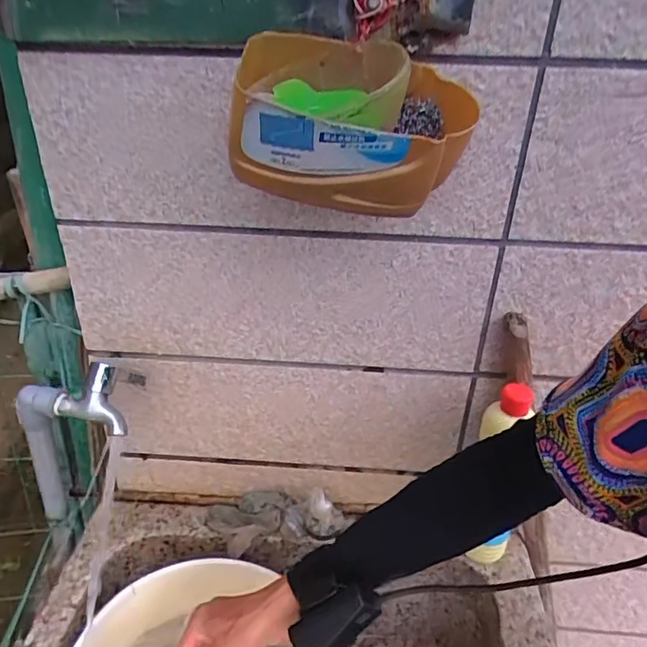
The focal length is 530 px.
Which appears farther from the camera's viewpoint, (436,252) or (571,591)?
(571,591)

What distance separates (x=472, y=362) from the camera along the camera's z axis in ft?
1.88

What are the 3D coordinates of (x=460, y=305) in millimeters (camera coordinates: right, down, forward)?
(140, -19, 540)

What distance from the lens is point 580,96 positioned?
1.410 feet

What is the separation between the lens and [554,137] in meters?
0.45

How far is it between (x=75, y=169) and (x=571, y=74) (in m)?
0.45

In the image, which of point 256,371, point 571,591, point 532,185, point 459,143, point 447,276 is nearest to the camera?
point 459,143

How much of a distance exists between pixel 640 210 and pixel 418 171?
0.767 ft

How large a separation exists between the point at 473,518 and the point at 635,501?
145 mm

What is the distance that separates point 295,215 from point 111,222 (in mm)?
189

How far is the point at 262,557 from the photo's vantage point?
68.0 centimetres

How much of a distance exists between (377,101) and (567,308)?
0.31 meters

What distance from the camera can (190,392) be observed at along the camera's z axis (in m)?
0.63

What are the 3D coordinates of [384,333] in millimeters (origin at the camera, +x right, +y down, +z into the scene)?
(66, 11, 568)

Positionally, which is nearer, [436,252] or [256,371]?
[436,252]

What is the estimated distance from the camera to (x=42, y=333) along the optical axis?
2.666ft

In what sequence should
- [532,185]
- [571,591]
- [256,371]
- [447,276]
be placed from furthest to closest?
[571,591]
[256,371]
[447,276]
[532,185]

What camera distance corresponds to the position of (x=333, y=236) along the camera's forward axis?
1.722 feet

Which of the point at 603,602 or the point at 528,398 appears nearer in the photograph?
the point at 528,398

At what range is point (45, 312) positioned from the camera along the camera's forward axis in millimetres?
779

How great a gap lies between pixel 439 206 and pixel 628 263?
0.19m

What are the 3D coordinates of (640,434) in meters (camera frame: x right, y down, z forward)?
(0.160, 0.056, 0.265)

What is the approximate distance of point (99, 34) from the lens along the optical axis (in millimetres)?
477
